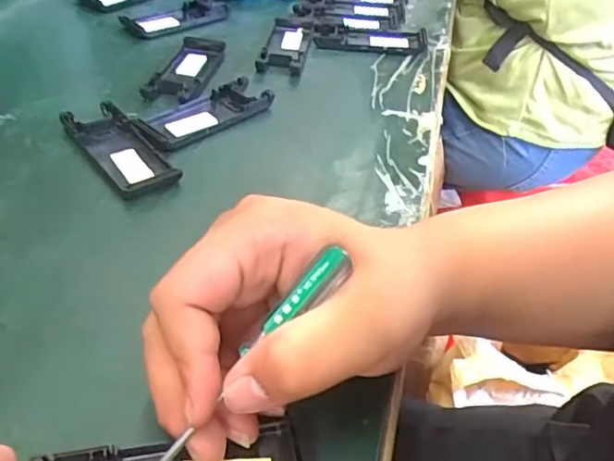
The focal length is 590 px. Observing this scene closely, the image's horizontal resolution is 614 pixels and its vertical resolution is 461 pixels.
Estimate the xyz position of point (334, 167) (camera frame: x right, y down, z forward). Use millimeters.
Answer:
(18, -42, 399)

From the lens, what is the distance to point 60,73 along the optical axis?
49.1cm

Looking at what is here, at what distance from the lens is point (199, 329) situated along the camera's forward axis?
8.26 inches

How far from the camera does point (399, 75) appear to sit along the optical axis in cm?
50.9

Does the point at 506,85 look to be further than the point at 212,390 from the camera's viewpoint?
Yes

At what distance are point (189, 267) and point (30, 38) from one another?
1.388ft

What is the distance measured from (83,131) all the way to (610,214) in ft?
1.065

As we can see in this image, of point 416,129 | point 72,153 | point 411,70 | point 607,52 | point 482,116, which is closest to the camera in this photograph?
point 72,153

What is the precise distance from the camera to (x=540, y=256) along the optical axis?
278 mm

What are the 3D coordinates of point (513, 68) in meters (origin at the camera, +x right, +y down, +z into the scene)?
(0.270, -0.211, 0.778)

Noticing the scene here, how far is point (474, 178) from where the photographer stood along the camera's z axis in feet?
2.904

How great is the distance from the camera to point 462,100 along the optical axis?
32.57 inches

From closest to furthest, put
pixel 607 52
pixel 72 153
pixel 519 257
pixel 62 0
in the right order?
pixel 519 257, pixel 72 153, pixel 62 0, pixel 607 52

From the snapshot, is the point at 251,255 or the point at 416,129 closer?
the point at 251,255

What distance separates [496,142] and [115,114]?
0.573 metres

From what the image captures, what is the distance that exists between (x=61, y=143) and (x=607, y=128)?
28.21 inches

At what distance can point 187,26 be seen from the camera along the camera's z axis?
22.08 inches

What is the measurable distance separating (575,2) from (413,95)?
34.9 centimetres

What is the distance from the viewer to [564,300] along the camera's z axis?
0.281 m

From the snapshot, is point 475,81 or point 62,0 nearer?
point 62,0

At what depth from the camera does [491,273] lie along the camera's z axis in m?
0.268

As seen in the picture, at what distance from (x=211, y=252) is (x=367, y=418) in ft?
0.320

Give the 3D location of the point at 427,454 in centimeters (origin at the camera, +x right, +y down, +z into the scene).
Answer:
(8.1, 15.0, 40.0)
